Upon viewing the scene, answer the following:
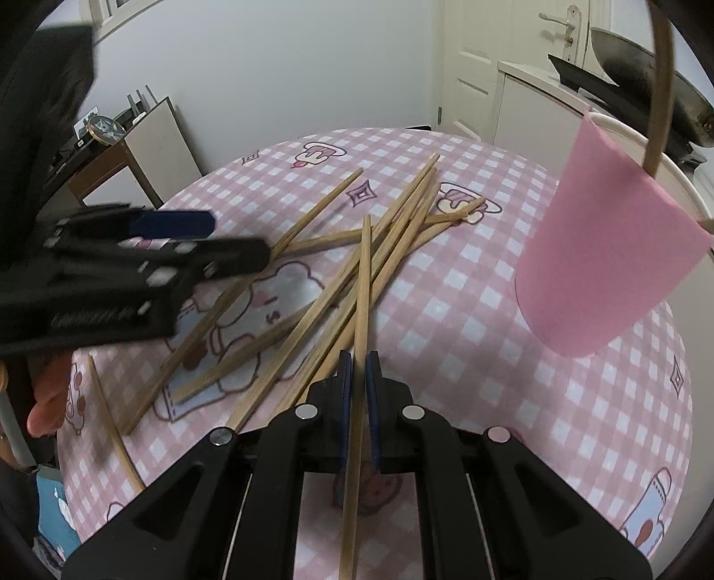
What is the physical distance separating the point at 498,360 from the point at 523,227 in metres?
0.107

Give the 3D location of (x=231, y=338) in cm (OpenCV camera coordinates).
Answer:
(-7.3, 2.8, 14.9)

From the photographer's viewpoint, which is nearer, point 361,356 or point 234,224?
point 361,356

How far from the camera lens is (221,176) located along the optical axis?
0.253 metres

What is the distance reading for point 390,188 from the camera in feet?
0.680

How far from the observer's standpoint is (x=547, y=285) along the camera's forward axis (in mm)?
113

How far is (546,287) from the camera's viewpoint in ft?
0.375

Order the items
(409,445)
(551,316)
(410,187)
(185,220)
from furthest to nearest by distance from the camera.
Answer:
(410,187) > (185,220) > (551,316) > (409,445)

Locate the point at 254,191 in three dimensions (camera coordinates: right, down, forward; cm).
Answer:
(-9.2, -9.1, 22.7)

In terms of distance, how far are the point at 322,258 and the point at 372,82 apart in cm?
147.8

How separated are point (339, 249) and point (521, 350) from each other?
12.6cm

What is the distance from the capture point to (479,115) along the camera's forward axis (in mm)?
1017

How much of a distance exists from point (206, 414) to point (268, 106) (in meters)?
1.474

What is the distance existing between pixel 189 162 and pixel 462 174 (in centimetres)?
136.6

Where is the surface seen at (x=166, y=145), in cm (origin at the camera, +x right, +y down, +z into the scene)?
(-79.2, -60.9, 83.0)

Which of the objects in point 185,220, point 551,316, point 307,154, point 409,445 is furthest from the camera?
point 307,154

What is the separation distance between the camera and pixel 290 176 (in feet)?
0.763

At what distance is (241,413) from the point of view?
0.401ft

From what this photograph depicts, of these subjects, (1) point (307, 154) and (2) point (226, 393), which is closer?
(2) point (226, 393)

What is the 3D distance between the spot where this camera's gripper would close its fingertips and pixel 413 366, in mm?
28

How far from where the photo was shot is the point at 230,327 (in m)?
0.153

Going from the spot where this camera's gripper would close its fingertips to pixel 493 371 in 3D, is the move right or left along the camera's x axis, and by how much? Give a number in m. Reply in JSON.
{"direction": "right", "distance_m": 0.069}

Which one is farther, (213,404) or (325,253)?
(325,253)

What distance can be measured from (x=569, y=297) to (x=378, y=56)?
1532 mm

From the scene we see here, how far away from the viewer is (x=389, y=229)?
0.181m

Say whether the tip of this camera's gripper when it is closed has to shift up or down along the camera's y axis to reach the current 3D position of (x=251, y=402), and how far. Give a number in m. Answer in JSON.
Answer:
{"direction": "down", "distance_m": 0.020}

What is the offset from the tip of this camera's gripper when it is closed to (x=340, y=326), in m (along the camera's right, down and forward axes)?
(-0.009, -0.018, 0.012)
